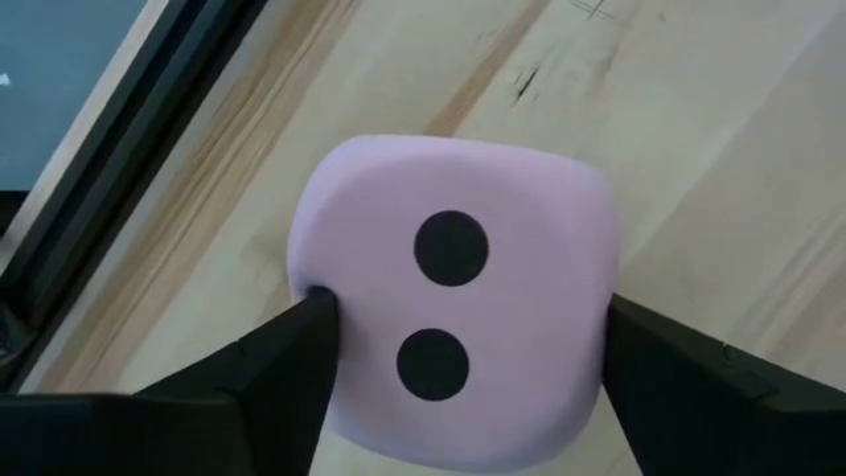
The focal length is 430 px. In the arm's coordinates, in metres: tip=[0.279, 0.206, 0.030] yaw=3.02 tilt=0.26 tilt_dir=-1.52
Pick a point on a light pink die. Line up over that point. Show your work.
Light pink die: at (450, 317)
Where the gripper would land: (465, 316)
Offset right in the image ≈ -0.004 m
Offset up in the image ≈ 0.003 m
Image right, in the arm's axes = (cos(yaw), sin(yaw)) = (cos(3.02), sin(3.02)) = (-0.993, 0.121)
Image up, in the arm's axes = (-sin(yaw), cos(yaw)) = (-0.121, -0.993)
Move = offset right × image right + offset up × image up = -0.004 × (-0.993, 0.121) + 0.003 × (-0.121, -0.993) = (0.004, -0.003) m
Target = tip + move = (0.279, 0.206) + (0.004, -0.003) = (0.283, 0.203) m
Distance to move = √(0.004² + (-0.003)²) = 0.005 m
Already lined up (within 0.02 m)? 0.005 < 0.02, so yes
